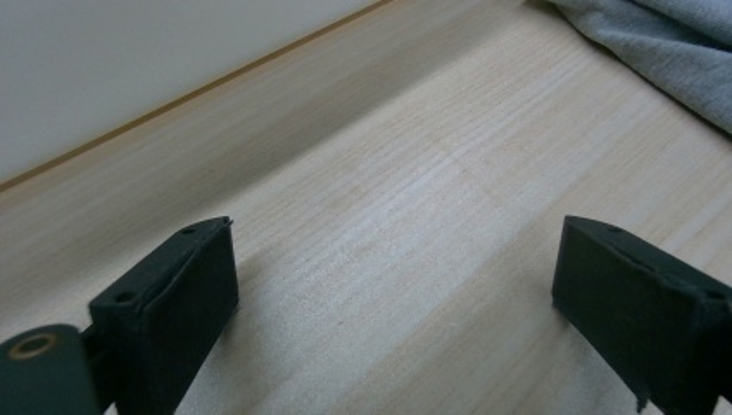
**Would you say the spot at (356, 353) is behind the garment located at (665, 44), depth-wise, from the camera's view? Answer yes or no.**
no

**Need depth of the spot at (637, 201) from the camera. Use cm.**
11.7

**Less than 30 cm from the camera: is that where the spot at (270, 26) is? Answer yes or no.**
yes

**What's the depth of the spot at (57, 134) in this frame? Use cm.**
11.9

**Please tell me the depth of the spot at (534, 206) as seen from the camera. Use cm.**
11.5

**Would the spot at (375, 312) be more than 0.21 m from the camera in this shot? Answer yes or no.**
no

